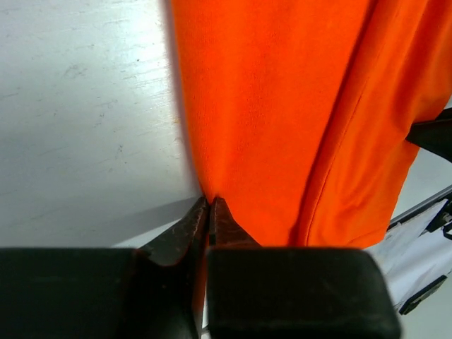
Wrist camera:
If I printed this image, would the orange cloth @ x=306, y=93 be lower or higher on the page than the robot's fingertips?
Higher
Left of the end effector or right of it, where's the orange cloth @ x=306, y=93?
Right
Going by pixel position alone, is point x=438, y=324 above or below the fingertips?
Below
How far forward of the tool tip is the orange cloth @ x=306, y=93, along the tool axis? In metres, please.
0.036 m
